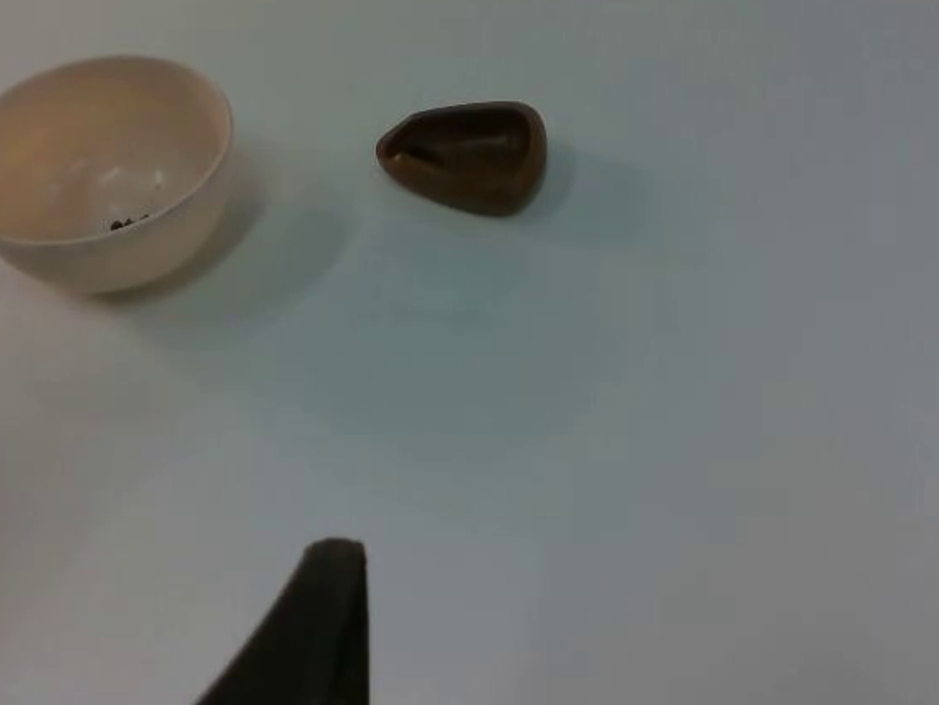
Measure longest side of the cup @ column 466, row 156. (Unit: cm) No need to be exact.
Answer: The estimate for the length of the cup @ column 466, row 156 is 10 centimetres.
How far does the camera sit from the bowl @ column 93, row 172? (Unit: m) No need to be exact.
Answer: The range from the camera to the bowl @ column 93, row 172 is 0.59 metres.
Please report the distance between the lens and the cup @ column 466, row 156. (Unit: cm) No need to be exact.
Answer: The camera sees the cup @ column 466, row 156 at a depth of 58 centimetres.
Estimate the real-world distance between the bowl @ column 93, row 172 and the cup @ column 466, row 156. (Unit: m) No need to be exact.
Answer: The distance from the bowl @ column 93, row 172 to the cup @ column 466, row 156 is 0.21 metres.
